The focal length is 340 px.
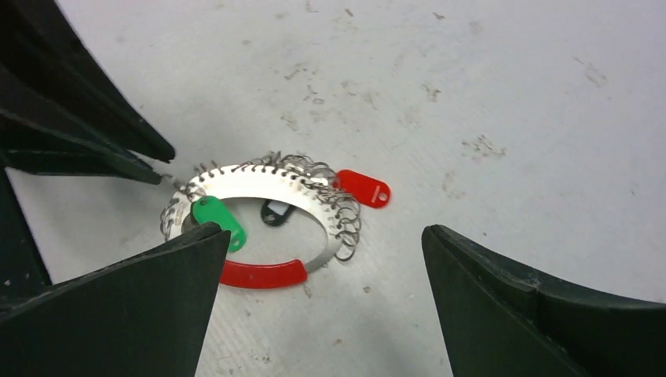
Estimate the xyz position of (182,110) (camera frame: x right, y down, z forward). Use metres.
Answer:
(-0.135, -0.071, 0.310)

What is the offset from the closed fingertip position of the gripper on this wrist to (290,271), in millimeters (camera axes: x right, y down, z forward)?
(-27, 44, 107)

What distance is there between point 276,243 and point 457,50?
0.254 meters

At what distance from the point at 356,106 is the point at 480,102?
0.377 feet

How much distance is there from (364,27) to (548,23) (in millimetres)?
190

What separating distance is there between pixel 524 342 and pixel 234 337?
0.712ft

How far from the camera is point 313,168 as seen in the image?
290mm

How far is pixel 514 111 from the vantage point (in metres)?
0.310

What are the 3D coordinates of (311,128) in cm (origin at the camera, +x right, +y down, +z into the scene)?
(-1.7, -5.3, 30.3)

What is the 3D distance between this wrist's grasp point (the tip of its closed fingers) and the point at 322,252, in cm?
12.0

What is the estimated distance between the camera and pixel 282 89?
31.8 cm

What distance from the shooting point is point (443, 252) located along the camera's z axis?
0.123m

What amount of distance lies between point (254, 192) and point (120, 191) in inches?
4.53

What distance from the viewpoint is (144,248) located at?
267 millimetres

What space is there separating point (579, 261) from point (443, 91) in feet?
0.592

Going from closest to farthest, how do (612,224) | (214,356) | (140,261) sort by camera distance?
(140,261) → (214,356) → (612,224)

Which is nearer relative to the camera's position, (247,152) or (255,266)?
(255,266)

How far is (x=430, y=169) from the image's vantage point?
290mm

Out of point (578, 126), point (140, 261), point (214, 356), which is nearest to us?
point (140, 261)

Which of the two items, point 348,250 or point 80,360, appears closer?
point 80,360

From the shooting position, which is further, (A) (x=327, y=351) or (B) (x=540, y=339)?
(A) (x=327, y=351)

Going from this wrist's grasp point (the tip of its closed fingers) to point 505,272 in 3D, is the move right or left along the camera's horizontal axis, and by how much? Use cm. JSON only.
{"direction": "right", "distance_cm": 4.8}

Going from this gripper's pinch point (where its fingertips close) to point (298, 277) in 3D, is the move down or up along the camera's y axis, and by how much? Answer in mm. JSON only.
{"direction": "down", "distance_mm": 49}

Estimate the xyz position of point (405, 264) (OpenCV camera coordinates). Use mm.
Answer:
(58, 59, 263)

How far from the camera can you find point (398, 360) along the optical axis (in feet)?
0.785

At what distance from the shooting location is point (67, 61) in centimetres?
17.5

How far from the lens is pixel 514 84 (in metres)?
0.321
